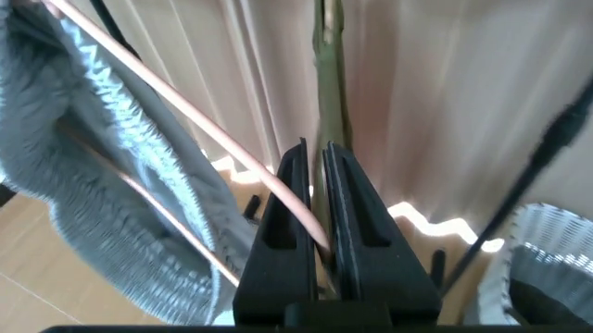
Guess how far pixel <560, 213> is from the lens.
64 centimetres

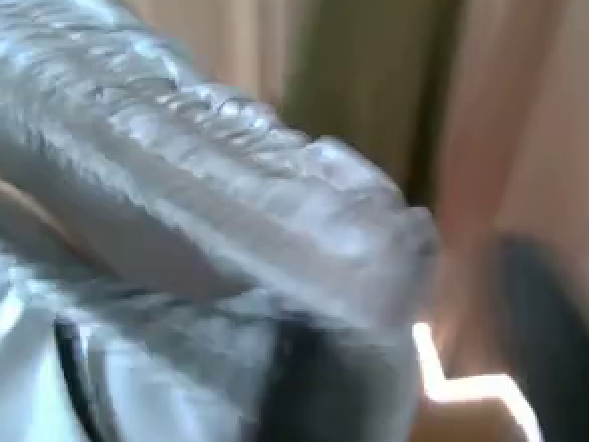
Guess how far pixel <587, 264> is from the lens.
85 centimetres

